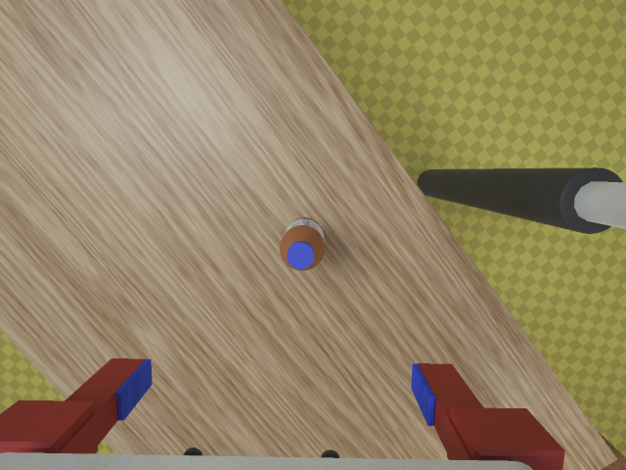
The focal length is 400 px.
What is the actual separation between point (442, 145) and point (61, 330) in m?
1.159

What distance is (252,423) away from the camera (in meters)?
0.618

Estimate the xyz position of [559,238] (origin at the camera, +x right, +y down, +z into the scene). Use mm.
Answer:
(841, 12, 1348)

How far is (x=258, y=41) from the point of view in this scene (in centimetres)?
52.7

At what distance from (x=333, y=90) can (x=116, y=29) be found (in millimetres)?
299

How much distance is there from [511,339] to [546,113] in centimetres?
99.8

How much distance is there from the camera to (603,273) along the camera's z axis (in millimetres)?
1365

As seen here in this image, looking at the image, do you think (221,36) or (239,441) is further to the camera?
(239,441)

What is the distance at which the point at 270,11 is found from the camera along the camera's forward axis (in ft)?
1.710

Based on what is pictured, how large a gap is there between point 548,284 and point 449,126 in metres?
0.648

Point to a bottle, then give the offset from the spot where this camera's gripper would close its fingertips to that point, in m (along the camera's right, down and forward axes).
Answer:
[302,244], offset (0.001, -0.046, 0.275)

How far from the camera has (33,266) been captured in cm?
58.2

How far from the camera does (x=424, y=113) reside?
1.289 metres

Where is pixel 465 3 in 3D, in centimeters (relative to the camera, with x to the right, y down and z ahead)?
(47.4, -72.1, 123.4)

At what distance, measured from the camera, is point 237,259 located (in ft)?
1.889

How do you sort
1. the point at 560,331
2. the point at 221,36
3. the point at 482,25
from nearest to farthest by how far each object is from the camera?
the point at 221,36, the point at 482,25, the point at 560,331

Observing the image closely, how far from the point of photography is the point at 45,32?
53.0 centimetres
